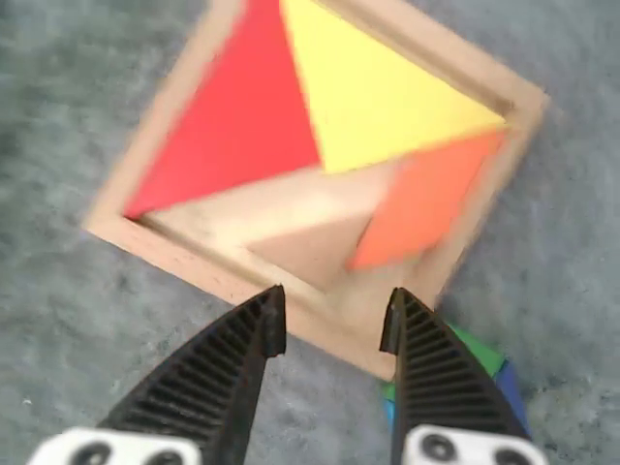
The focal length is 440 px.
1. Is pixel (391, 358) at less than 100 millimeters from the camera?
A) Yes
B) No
B) No
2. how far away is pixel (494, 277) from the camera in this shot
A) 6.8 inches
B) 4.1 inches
A) 6.8 inches
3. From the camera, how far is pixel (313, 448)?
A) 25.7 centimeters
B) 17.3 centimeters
B) 17.3 centimeters
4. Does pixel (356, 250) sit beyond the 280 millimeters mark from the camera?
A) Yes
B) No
B) No
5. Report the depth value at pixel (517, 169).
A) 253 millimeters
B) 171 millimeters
B) 171 millimeters
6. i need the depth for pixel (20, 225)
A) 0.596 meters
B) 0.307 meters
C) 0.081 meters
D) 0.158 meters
D) 0.158 meters
